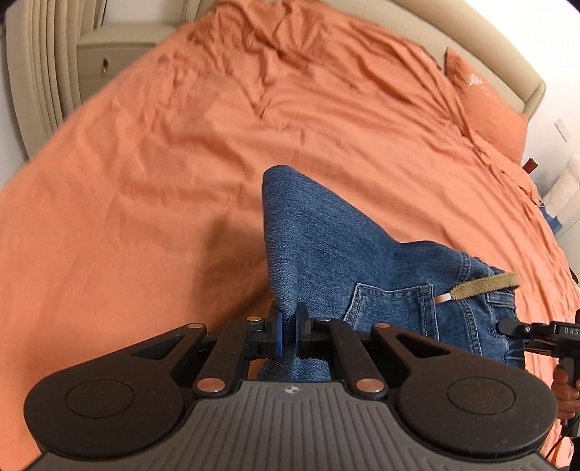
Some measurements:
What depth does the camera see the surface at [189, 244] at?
approx. 24 centimetres

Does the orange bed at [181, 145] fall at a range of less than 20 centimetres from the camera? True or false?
false

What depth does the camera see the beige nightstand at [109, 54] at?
approx. 65 centimetres

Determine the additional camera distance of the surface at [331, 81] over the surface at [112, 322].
approx. 41 centimetres

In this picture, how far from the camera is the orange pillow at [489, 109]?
approx. 86 centimetres

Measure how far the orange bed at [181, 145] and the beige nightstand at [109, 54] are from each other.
approx. 86 centimetres

